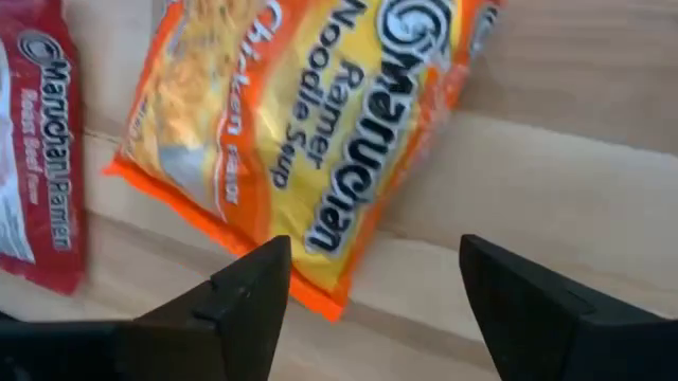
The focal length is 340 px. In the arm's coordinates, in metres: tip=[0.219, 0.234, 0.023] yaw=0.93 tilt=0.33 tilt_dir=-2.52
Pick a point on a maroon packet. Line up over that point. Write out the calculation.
Maroon packet: pixel (38, 201)
Going straight down, the gripper lands at: (397, 215)
Offset right in the picture ≈ -0.179 m
Offset up in the picture ≈ -0.005 m, ignoring height (the point only appears above the landing spot because of the viewpoint)
Picture right, in the arm's axes = (cos(yaw), sin(yaw)) = (cos(0.93), sin(0.93)) = (0.598, 0.802)
Picture up, in the arm's axes = (-sin(yaw), cos(yaw)) = (-0.802, 0.598)
Move = offset right * picture right + offset up * picture up = -0.179 * (0.598, 0.802) + (-0.005) * (-0.802, 0.598) = (-0.103, -0.147) m
Target = tip + move = (0.219, 0.234) + (-0.103, -0.147) = (0.116, 0.087) m
Length of the move = sqrt((-0.103)^2 + (-0.147)^2) = 0.179 m
Already lined up (within 0.02 m)? 0.179 >= 0.02, so no
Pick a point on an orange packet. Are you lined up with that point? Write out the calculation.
Orange packet: pixel (307, 116)
Going straight down, the gripper lands at: (397, 215)
Offset right in the picture ≈ -0.025 m
Offset up in the picture ≈ 0.040 m
Picture right, in the arm's axes = (cos(yaw), sin(yaw)) = (cos(0.93), sin(0.93)) = (0.598, 0.802)
Picture up, in the arm's axes = (-sin(yaw), cos(yaw)) = (-0.802, 0.598)
Move = offset right * picture right + offset up * picture up = -0.025 * (0.598, 0.802) + 0.040 * (-0.802, 0.598) = (-0.047, 0.004) m
Target = tip + move = (0.219, 0.234) + (-0.047, 0.004) = (0.172, 0.238) m
Length of the move = sqrt((-0.047)^2 + 0.004^2) = 0.047 m
Lined up (within 0.02 m)? 0.047 >= 0.02, so no
